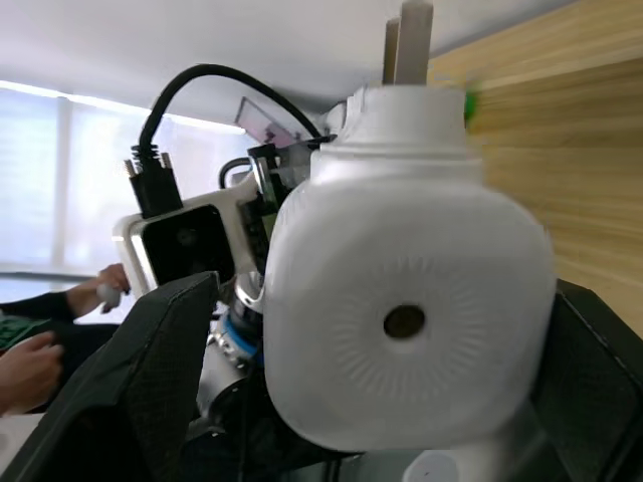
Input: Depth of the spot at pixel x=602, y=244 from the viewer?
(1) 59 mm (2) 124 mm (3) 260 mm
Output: 3
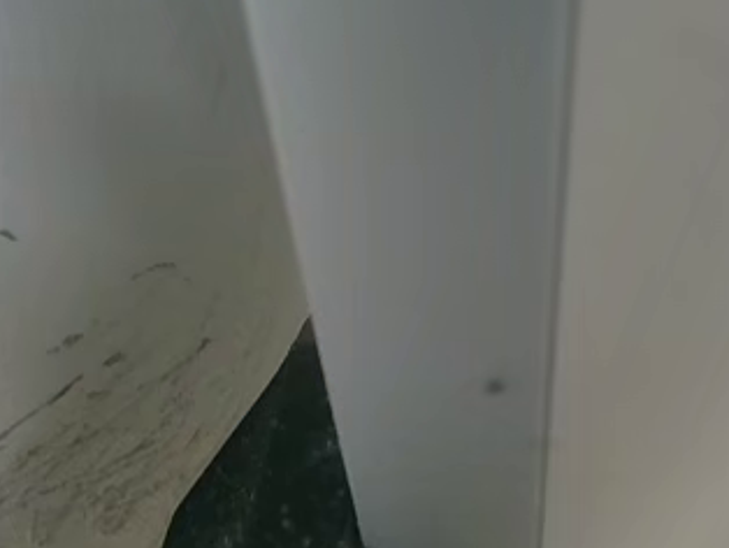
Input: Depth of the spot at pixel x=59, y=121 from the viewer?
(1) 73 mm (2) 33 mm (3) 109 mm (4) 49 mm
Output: 1
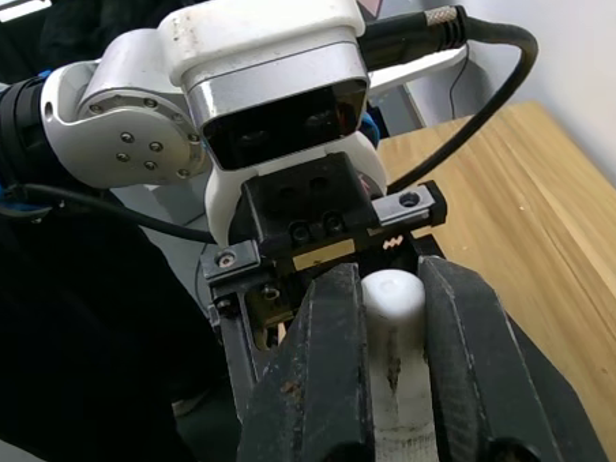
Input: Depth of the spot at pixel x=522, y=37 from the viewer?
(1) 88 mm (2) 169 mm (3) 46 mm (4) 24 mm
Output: 2
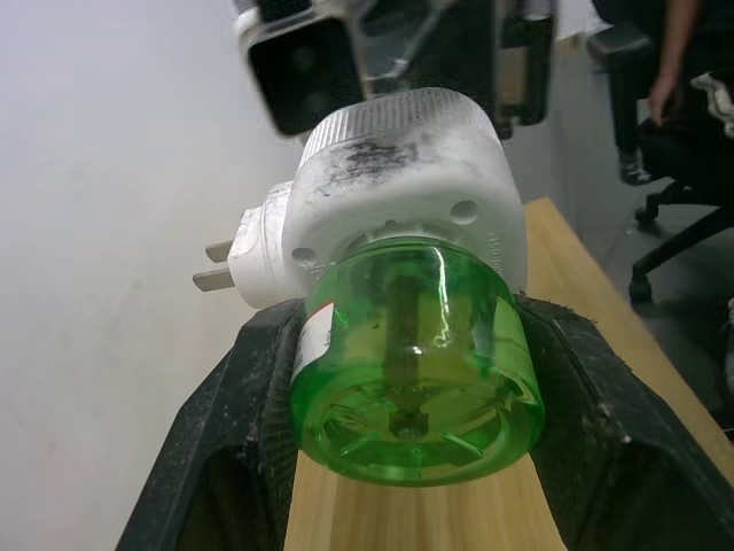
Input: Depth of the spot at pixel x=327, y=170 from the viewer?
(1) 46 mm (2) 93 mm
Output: 2
